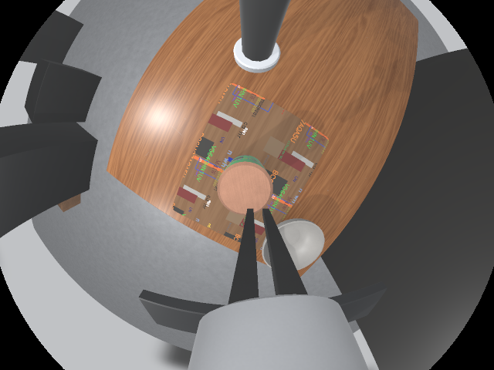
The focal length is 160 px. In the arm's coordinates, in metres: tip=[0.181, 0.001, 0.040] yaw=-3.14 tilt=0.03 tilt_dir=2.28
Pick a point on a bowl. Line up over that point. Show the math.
Bowl: at (299, 241)
Where the gripper would land: (255, 198)
Error right in the picture ≈ 0.113 m
Error up in the picture ≈ -0.149 m
Picture right, in the arm's axes = (cos(yaw), sin(yaw)) = (cos(-3.14), sin(-3.14)) = (-1.000, -0.002)
Picture up, in the arm's axes = (-sin(yaw), cos(yaw)) = (0.002, -1.000)
Move = error right × picture right + error up × picture up = 0.113 × (-1.000, -0.002) + (-0.149) × (0.002, -1.000) = (-0.113, 0.149) m
New position = tip + move = (0.181, 0.001) + (-0.113, 0.149) = (0.068, 0.150) m
Distance to move = √((-0.113)² + 0.149²) = 0.187 m
Lined up to begin with (within 0.02 m)? 0.187 ≥ 0.02, so no
